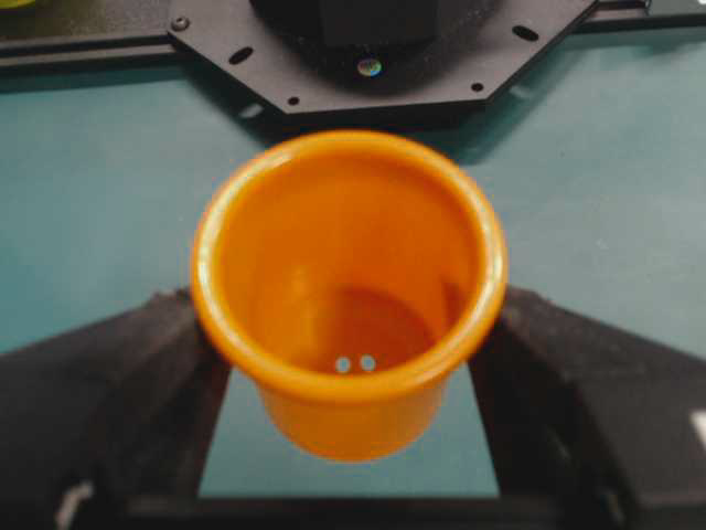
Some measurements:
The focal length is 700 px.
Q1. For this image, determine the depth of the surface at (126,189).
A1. 31.0 centimetres

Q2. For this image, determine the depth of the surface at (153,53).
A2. 35.0 centimetres

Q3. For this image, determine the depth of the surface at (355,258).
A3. 15.8 centimetres

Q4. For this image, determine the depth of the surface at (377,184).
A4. 14.2 centimetres

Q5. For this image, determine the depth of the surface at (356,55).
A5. 31.4 centimetres

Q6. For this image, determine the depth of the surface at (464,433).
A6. 22.7 centimetres

